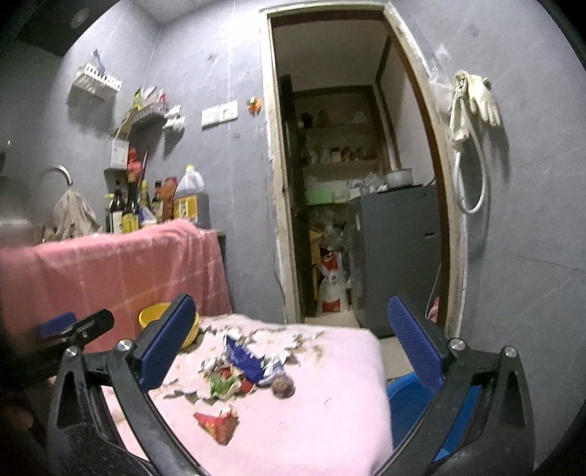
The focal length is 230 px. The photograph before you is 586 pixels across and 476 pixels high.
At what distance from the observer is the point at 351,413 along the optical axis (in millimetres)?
202

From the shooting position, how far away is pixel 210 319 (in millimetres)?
521

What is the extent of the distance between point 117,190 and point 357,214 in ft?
3.998

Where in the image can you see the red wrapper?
(217,425)

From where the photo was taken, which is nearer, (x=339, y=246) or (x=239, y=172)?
(x=239, y=172)

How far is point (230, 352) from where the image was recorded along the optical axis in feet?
1.108

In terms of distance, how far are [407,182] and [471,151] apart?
0.575 m

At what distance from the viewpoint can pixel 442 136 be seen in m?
0.708

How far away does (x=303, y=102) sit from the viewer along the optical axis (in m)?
2.053

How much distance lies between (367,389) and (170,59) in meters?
1.609

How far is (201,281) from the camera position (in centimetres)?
64.2

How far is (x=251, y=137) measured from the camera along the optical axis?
0.832 meters

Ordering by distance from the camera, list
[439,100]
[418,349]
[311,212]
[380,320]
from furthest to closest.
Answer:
1. [311,212]
2. [380,320]
3. [439,100]
4. [418,349]

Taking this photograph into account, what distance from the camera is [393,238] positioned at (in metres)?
1.107

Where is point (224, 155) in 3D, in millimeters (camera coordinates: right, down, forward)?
(-260, -314, 850)

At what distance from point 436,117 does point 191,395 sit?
1161 mm

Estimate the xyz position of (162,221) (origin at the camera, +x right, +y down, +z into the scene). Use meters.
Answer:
(-0.470, -0.042, 0.746)

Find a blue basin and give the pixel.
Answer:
(405, 394)

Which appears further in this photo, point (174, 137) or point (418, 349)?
point (174, 137)
